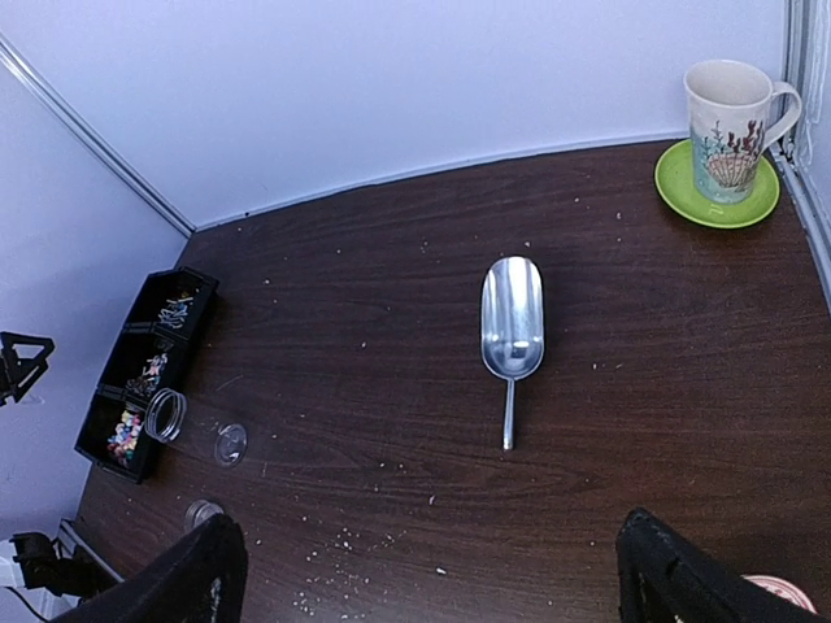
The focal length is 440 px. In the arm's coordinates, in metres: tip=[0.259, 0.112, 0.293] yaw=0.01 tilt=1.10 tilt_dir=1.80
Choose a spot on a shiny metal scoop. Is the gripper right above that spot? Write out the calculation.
Shiny metal scoop: at (512, 291)
Spot straight below the gripper: (569, 566)
Error right in the image: about -0.010 m
Error up in the image: about 0.240 m
Image right, in the arm's axes = (cos(yaw), sin(yaw)) = (cos(0.01), sin(0.01)) = (1.000, 0.010)
Image up, in the arm's axes = (-sin(yaw), cos(yaw)) = (-0.010, 1.000)
Move = error right * image right + error up * image up = -0.010 * (1.000, 0.010) + 0.240 * (-0.010, 1.000) = (-0.012, 0.240) m
Goal = tip + move = (0.259, 0.112) + (-0.012, 0.240) = (0.247, 0.352) m
Distance to move = sqrt((-0.012)^2 + 0.240^2) = 0.240 m
Lined up (within 0.02 m)? 0.240 >= 0.02, so no
